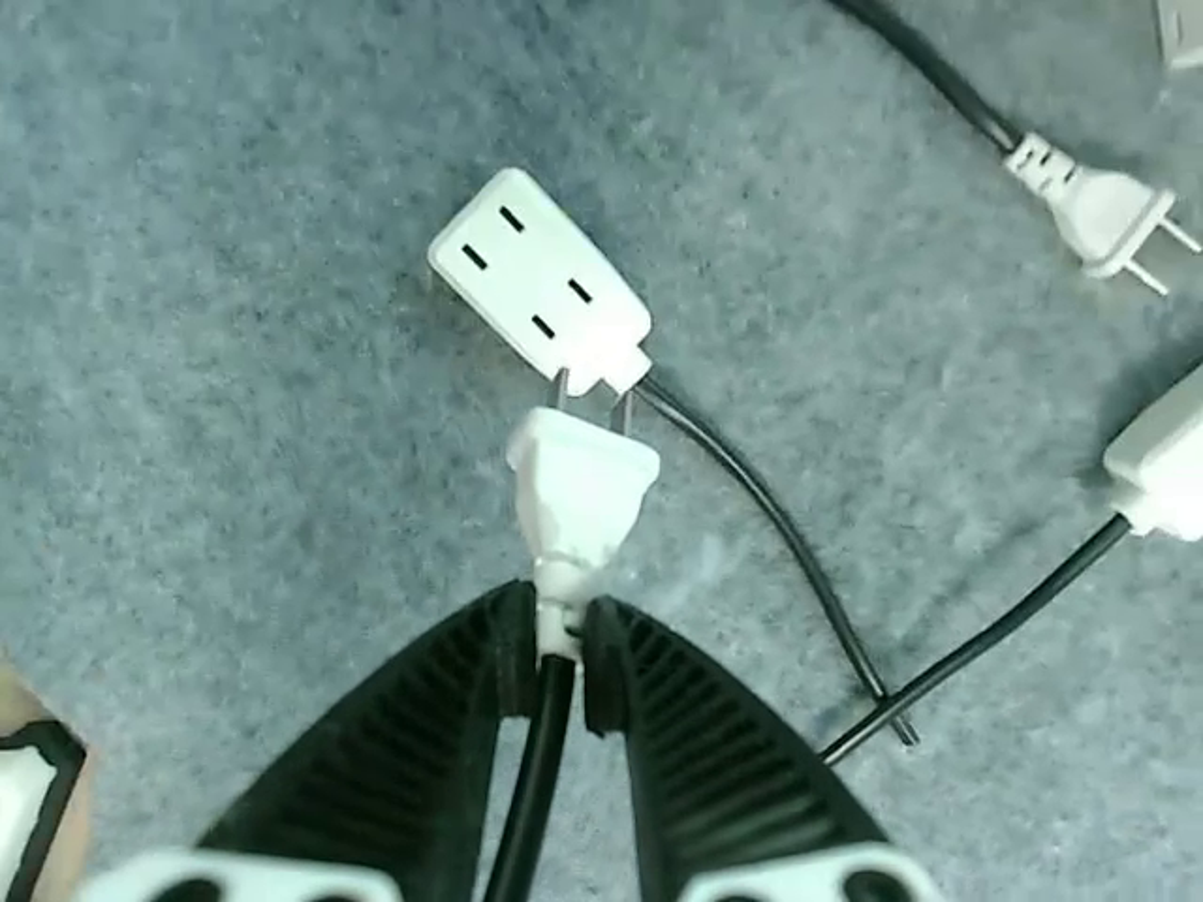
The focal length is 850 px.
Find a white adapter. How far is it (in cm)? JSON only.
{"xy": [512, 254], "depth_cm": 18.9}
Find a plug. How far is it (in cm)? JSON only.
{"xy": [1104, 211], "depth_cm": 20.3}
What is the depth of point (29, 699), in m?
0.228
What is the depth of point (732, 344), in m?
0.215
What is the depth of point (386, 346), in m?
0.213
